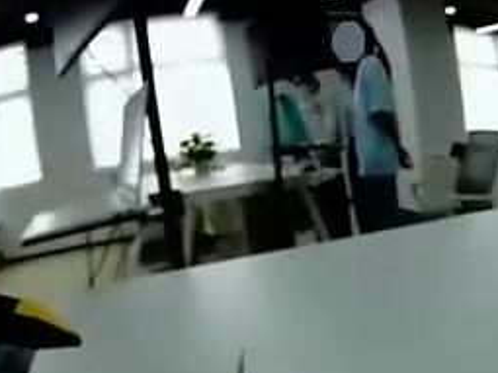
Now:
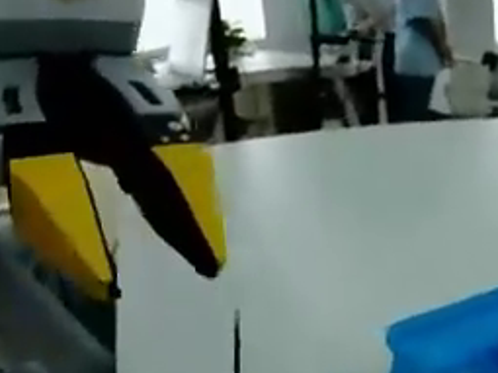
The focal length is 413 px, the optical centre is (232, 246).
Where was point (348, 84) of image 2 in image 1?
[313, 194]
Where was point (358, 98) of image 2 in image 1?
[322, 208]
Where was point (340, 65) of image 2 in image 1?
[306, 174]
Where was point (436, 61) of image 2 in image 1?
[397, 161]
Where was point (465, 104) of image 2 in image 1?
[434, 201]
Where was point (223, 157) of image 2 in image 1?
[154, 287]
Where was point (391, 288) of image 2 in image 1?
out of view
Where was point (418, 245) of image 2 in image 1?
out of view
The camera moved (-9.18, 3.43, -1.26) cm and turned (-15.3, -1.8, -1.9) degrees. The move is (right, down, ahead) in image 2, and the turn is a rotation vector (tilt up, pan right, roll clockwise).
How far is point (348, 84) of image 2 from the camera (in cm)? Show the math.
In image 1: (313, 194)
Lens distortion: too large to triangulate
Depth by eye ≈ 207.8 cm
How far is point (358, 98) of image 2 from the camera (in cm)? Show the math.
In image 1: (322, 208)
Lens distortion: too large to triangulate
Depth by eye ≈ 216.9 cm
